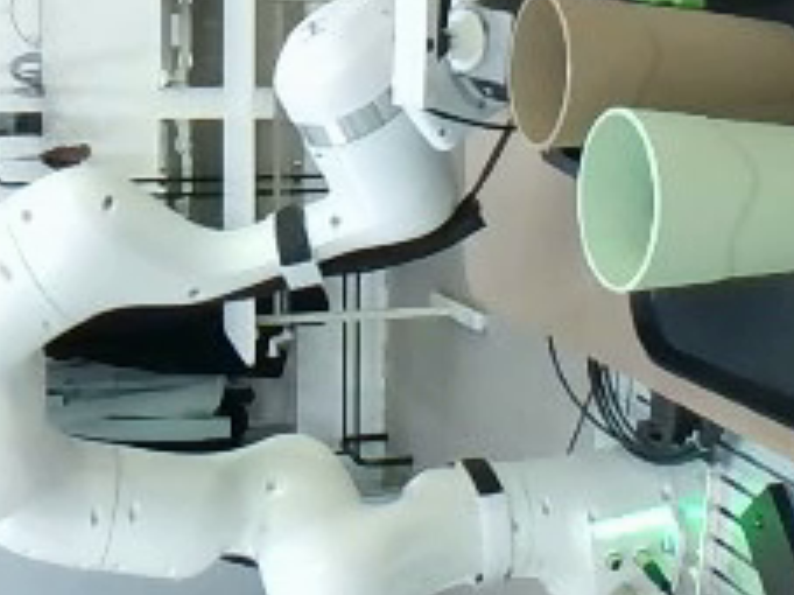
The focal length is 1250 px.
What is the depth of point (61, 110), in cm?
422.0
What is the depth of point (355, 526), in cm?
103.8
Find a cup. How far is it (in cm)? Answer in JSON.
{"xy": [690, 197], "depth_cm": 55.0}
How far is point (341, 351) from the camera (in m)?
4.42
